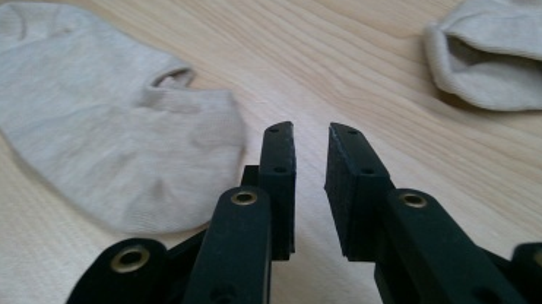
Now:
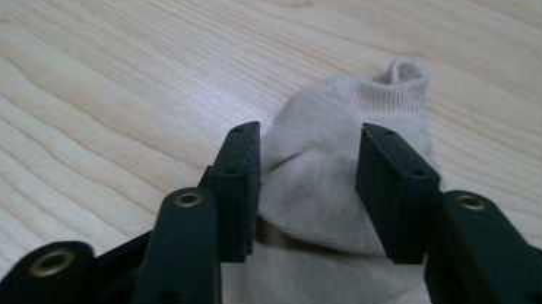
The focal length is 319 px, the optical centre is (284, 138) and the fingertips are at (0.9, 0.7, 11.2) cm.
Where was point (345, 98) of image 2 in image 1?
[500, 3]
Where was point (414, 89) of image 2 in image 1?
out of view
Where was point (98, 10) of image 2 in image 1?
out of view
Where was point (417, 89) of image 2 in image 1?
out of view
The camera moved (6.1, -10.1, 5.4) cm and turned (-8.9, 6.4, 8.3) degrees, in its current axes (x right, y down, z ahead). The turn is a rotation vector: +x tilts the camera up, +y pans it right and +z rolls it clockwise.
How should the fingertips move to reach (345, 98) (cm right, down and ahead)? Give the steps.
Same point in image 1: (500, 3)
Lens distortion: small
Corrected for the turn = (500, 3) rotated by (8.9, -6.4, -8.3) degrees = (442, -78)
Shift in y = -78 - 98 = -176 px
Pixels from centre = -78 - 138 = -216 px
Depth = (focal length * move down - pixels from centre * move ahead) / shift = (319 * (-10.1) - (-216) * 5.4) / (-176) = (-3221.9 - (-1166.4)) / (-176) = -2055.5 / (-176) = 11.7 cm
Right of the camera = (x - centre x) * depth / focal length = (345 - 284) * 11.7 / 319 = 2.2 cm
Down from the camera = (y - centre y) * depth / focal length = (98 - 138) * 11.7 / 319 = -1.5 cm
Offset = (right, down, depth) - fingertips = (2.2, -1.5, 11.7) - (0.9, 0.7, 11.2) = (1.3, -2.2, 0.5) cm
Between the fingers? no
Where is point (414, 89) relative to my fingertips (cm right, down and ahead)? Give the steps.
Same point in image 1: out of view, so can't triangulate
Depth by eye ~ 11.9 cm
Right of the camera = (x - centre x) * depth / focal length = (414 - 284) * 11.9 / 319 = 4.8 cm
Down from the camera = (y - centre y) * depth / focal length = (89 - 138) * 11.9 / 319 = -1.8 cm
Offset = (right, down, depth) - fingertips = (4.8, -1.8, 11.9) - (0.9, 0.7, 11.2) = (3.9, -2.5, 0.7) cm
Between the fingers? no
